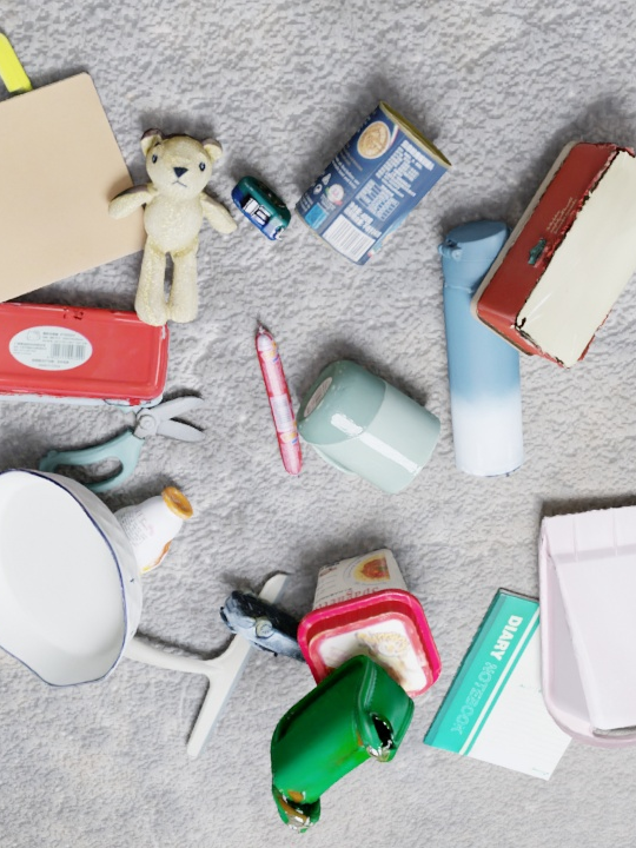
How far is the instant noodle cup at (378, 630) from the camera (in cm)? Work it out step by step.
Edge pixels: (320, 570), (426, 691)
Physical span across the line of sight ≈ 15.1 cm
Apparent span = √((426 - 320)² + (691 - 570)²) = 161 px
Focal length ≈ 1080 px
Depth = focal length × physical span / apparent span = 1080 × 15.1 / 161 = 101.3 cm
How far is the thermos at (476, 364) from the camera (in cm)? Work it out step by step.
Edge pixels: (474, 220), (490, 476)
Physical span across the line of sight ≈ 22.2 cm
Apparent span = √((490 - 474)² + (476 - 220)²) = 256 px
Depth = focal length × physical span / apparent span = 1080 × 22.2 / 256 = 93.7 cm
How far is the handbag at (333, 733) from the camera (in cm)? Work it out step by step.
Edge pixels: (271, 791), (399, 683)
Physical span across the line of sight ≈ 14.2 cm
Apparent span = √((399 - 271)² + (791 - 683)²) = 167 px
Depth = focal length × physical span / apparent span = 1080 × 14.2 / 167 = 91.8 cm
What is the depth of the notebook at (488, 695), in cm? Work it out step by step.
Edge pixels: (537, 600), (462, 755)
Physical span across the line of sight ≈ 18.0 cm
Apparent span = √((537 - 462)² + (755 - 600)²) = 172 px
Depth = focal length × physical span / apparent span = 1080 × 18.0 / 172 = 113.0 cm
